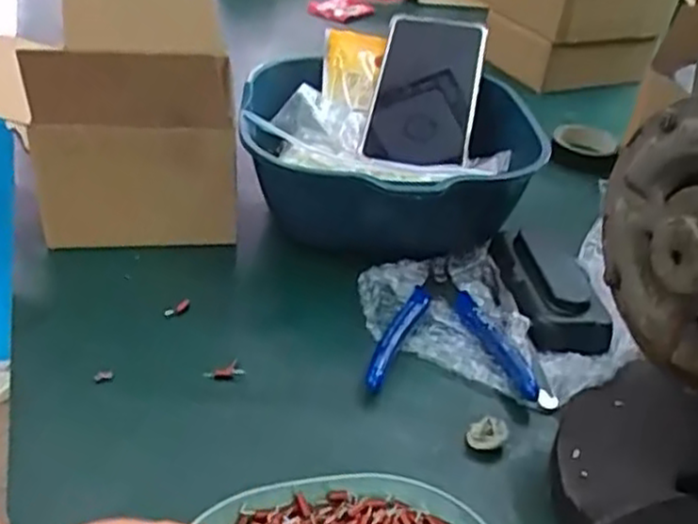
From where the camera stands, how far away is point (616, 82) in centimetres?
77.7

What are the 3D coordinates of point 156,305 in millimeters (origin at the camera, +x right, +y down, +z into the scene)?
(-113, 26, 442)

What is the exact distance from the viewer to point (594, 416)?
0.378 meters

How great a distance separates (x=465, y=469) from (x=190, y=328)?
17.3 cm

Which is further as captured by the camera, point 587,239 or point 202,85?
point 587,239

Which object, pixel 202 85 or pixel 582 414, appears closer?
pixel 582 414

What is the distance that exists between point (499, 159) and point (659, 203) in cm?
21.3

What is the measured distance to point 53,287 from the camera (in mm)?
458

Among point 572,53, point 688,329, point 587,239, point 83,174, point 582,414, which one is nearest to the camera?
point 688,329

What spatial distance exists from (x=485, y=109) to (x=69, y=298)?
349 millimetres

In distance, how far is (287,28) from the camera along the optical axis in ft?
3.131

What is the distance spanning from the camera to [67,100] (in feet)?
1.432

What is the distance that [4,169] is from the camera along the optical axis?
3.902 ft

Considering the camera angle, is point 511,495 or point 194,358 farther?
point 194,358

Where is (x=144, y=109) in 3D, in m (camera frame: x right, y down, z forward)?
(-0.120, -0.089, 0.443)

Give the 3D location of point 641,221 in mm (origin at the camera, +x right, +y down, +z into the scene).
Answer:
(131, -18, 339)

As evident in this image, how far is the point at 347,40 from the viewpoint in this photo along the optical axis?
598 mm

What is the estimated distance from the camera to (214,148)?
455 mm

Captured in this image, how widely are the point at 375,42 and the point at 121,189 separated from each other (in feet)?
0.784

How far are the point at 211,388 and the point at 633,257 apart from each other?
21.9cm

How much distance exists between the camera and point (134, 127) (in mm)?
455

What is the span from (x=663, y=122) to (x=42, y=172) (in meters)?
0.357

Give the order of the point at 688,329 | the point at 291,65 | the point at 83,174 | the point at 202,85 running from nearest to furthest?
the point at 688,329, the point at 202,85, the point at 83,174, the point at 291,65
